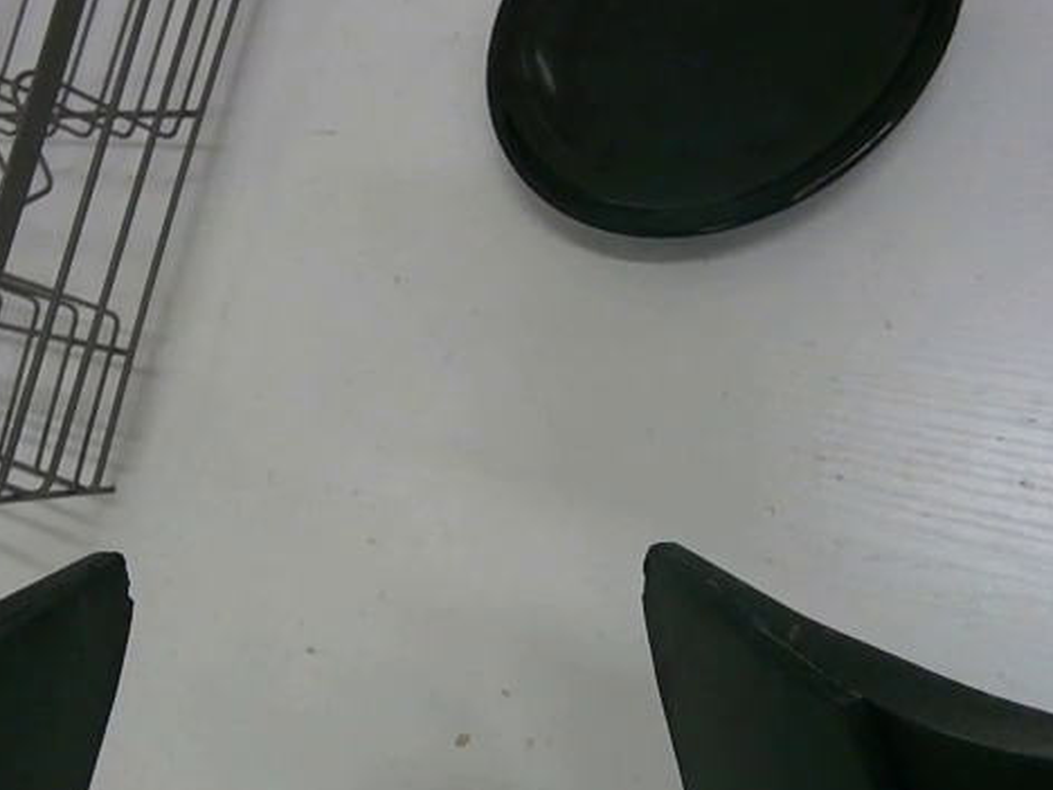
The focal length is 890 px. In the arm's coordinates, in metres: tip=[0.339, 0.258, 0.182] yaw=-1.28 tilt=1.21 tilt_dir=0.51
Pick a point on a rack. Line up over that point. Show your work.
Rack: pixel (59, 41)
Where the gripper would land: (643, 629)
Offset right in the picture ≈ -0.148 m
Offset up in the picture ≈ 0.195 m
Picture right, in the arm's axes = (cos(yaw), sin(yaw)) = (cos(-1.28), sin(-1.28)) = (0.287, -0.958)
Picture up, in the arm's axes = (-sin(yaw), cos(yaw)) = (0.958, 0.287)
Move = offset right × picture right + offset up × picture up = -0.148 × (0.287, -0.958) + 0.195 × (0.958, 0.287) = (0.144, 0.198) m
New position = tip + move = (0.339, 0.258) + (0.144, 0.198) = (0.483, 0.456) m
Distance to move = √(0.144² + 0.198²) = 0.245 m
Lined up to begin with (within 0.02 m)? 0.245 ≥ 0.02, so no
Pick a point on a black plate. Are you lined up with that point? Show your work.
Black plate: pixel (698, 61)
Where the gripper would land: (643, 629)
Offset right in the picture ≈ 0.039 m
Offset up in the picture ≈ 0.182 m
Picture right, in the arm's axes = (cos(yaw), sin(yaw)) = (cos(-1.28), sin(-1.28)) = (0.287, -0.958)
Picture up, in the arm's axes = (-sin(yaw), cos(yaw)) = (0.958, 0.287)
Move = offset right × picture right + offset up × picture up = 0.039 × (0.287, -0.958) + 0.182 × (0.958, 0.287) = (0.186, 0.015) m
New position = tip + move = (0.339, 0.258) + (0.186, 0.015) = (0.525, 0.273) m
Distance to move = √(0.186² + 0.015²) = 0.187 m
Lined up (within 0.02 m)? 0.187 ≥ 0.02, so no
